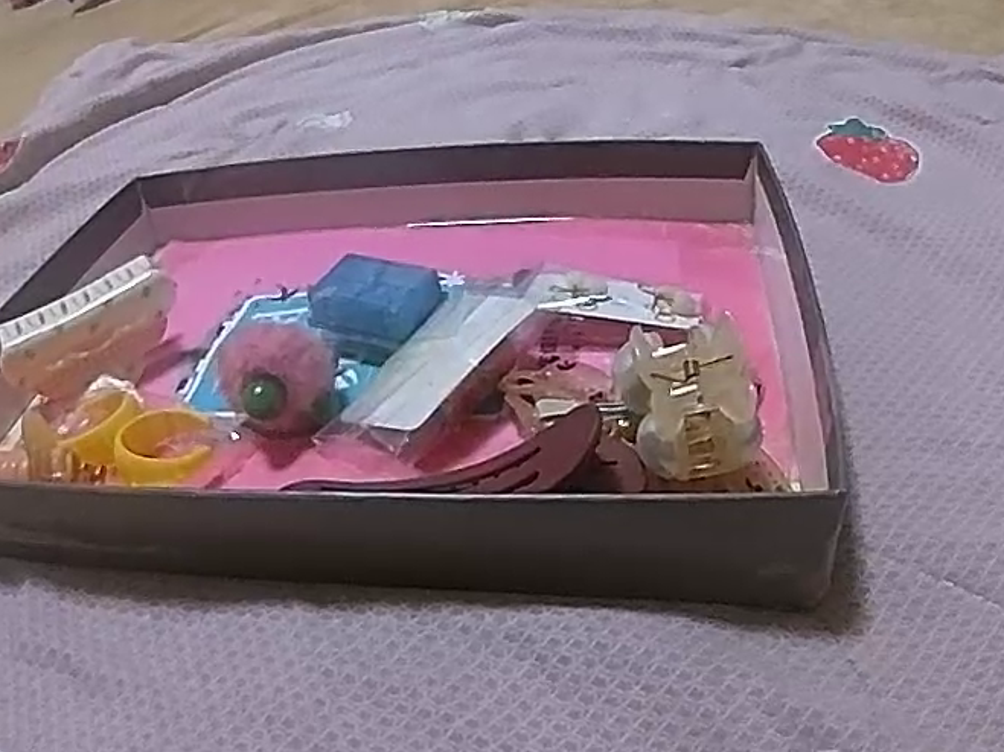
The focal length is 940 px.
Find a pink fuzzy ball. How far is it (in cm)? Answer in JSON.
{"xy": [271, 366], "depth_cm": 29.8}
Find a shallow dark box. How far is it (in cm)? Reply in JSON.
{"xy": [762, 551], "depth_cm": 22.2}
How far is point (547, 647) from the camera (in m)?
0.232
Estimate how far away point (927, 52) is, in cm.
52.8
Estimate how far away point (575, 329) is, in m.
0.321
